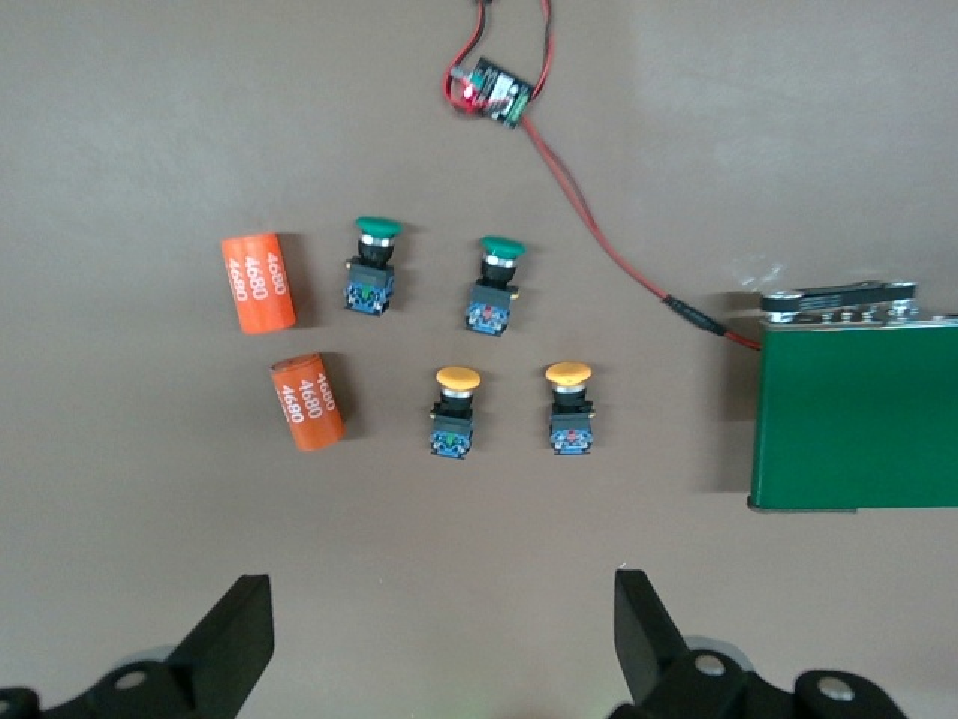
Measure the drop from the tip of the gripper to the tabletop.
0.367m

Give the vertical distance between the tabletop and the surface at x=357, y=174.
0.000m

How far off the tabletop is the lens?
0.505m

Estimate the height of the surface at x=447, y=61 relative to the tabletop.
0.000m

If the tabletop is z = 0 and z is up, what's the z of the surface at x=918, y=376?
0.072m

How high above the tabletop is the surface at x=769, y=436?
0.069m

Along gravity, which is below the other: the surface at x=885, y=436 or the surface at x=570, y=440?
The surface at x=570, y=440

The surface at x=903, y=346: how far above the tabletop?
0.071m

